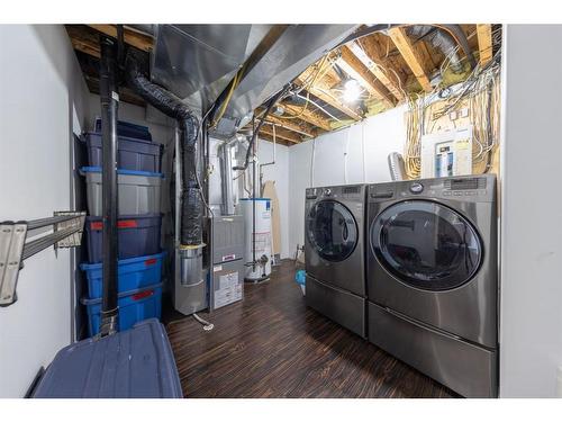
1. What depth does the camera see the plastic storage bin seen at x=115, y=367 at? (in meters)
1.002 meters
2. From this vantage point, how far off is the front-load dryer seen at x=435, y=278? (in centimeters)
135.8 centimeters
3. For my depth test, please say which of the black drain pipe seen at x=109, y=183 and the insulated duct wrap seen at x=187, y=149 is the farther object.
the insulated duct wrap
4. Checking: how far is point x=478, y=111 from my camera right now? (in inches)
77.4 inches
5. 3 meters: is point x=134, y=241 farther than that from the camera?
no
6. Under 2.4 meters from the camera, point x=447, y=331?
yes
